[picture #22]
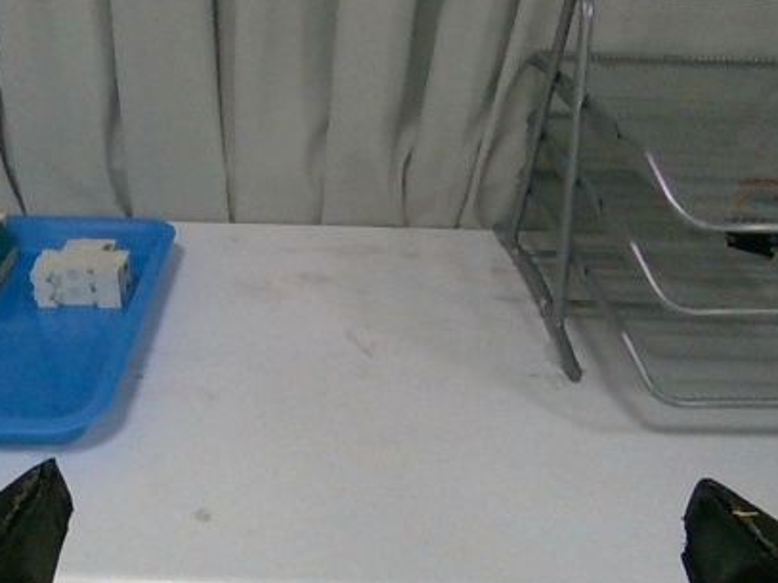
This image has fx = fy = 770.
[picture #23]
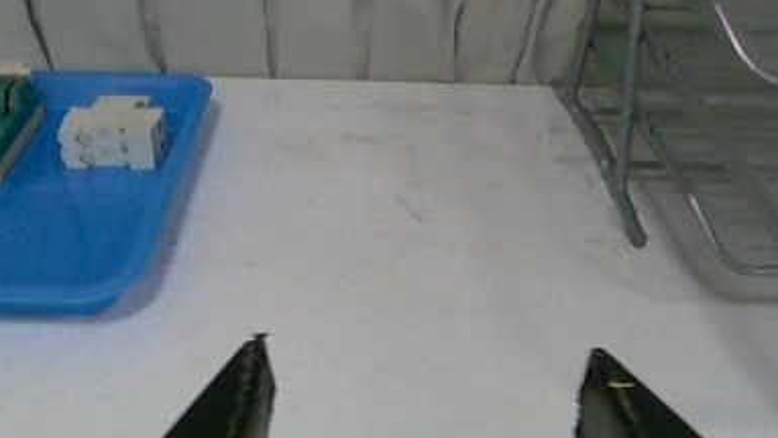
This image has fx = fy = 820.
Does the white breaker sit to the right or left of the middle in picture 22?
left
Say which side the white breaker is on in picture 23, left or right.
left
